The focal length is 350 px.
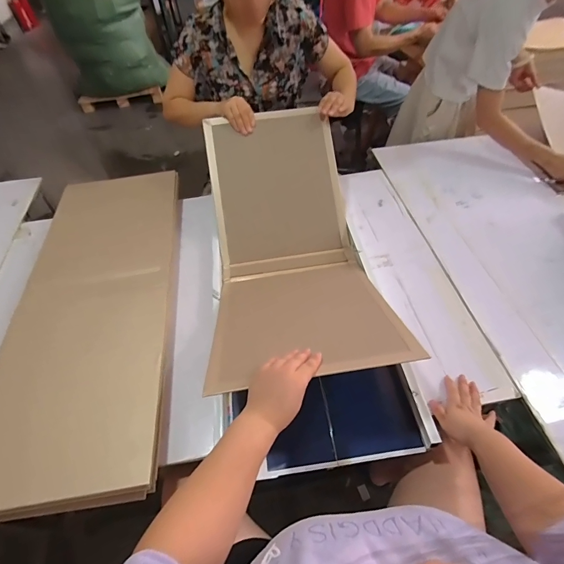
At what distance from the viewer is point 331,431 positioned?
67.2 centimetres

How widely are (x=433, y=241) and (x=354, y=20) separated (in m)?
1.343

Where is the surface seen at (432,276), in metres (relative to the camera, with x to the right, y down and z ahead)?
(0.382, -0.013, 0.879)

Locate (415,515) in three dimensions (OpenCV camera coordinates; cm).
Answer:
(12.6, 22.0, 32.6)

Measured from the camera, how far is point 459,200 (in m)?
1.070

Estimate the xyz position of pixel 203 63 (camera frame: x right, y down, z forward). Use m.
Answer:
(-0.240, -0.667, 1.057)

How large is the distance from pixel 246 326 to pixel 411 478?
0.427 m

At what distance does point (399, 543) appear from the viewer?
0.297m

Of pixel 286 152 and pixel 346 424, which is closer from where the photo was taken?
pixel 346 424

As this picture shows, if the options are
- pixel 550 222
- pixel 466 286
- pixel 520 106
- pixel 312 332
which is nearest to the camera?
pixel 312 332

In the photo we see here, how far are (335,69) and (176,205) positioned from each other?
0.704m

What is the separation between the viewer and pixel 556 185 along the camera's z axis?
3.627 feet

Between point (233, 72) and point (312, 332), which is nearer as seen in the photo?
point (312, 332)

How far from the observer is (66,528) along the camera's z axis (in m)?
1.102

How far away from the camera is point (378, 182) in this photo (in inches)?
45.20

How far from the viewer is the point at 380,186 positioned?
1.135 meters

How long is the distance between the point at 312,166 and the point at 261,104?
0.308 meters

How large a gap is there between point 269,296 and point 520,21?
39.28 inches

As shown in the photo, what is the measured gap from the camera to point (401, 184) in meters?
1.133

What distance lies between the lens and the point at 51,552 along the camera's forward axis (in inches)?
41.99

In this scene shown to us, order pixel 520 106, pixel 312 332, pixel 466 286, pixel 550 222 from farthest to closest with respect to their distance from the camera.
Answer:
pixel 520 106 → pixel 550 222 → pixel 466 286 → pixel 312 332

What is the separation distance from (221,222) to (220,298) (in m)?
0.258
